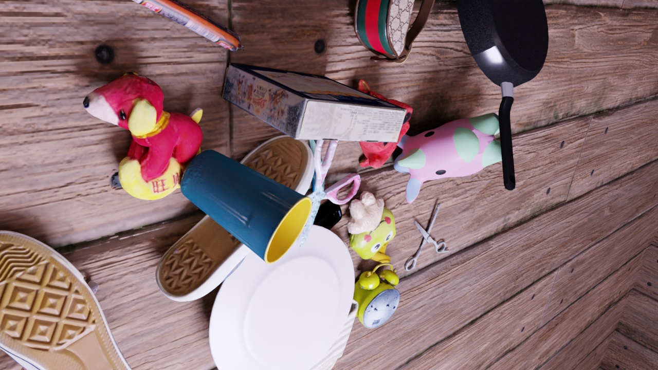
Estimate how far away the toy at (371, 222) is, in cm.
73.8
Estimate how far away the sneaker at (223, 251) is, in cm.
56.2
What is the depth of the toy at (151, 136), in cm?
46.2
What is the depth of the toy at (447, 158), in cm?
75.0
